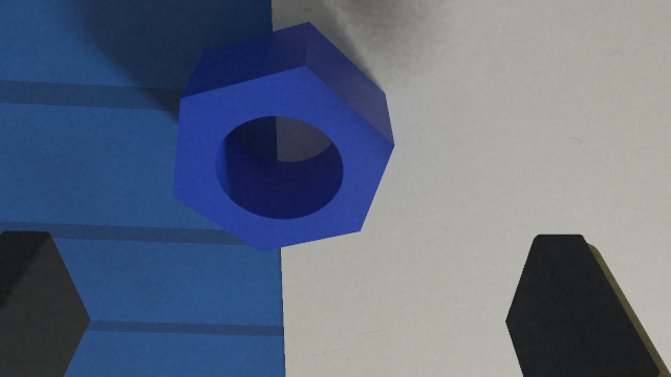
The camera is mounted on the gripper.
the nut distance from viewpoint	11.0 centimeters
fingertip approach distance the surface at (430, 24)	3.3 centimeters
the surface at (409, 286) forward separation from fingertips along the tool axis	3.4 centimeters
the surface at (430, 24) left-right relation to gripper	right
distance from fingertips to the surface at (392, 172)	4.0 centimeters
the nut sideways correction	left 0.9 centimeters
